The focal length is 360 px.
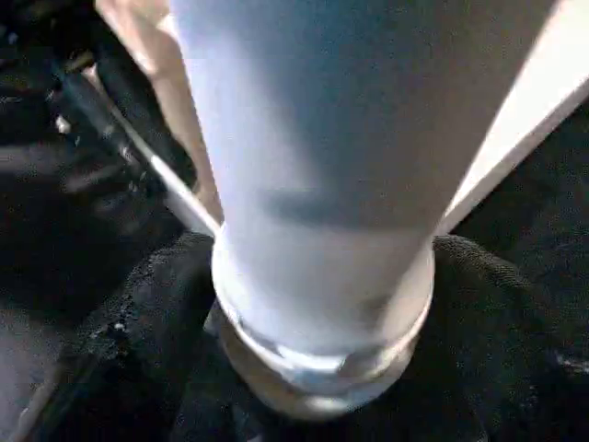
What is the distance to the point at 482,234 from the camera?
0.532ft

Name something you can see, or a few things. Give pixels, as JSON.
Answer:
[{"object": "leg", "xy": [322, 185]}]

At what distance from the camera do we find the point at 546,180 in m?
0.177

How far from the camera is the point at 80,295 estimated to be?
130mm

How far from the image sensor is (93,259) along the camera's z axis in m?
0.139
